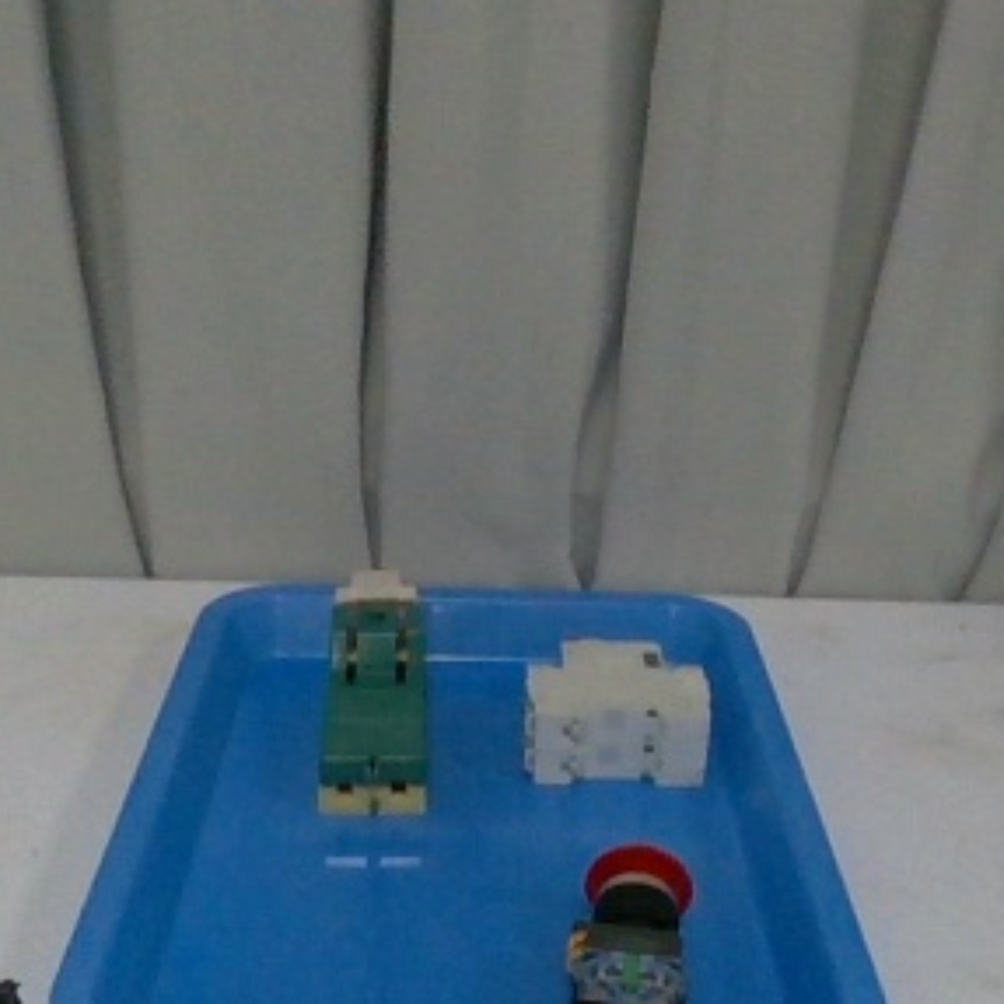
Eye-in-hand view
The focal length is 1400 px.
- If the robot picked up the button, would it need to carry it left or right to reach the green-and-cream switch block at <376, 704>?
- left
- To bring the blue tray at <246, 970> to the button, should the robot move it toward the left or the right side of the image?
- right
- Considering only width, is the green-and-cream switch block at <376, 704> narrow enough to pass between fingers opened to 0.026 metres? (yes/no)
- no
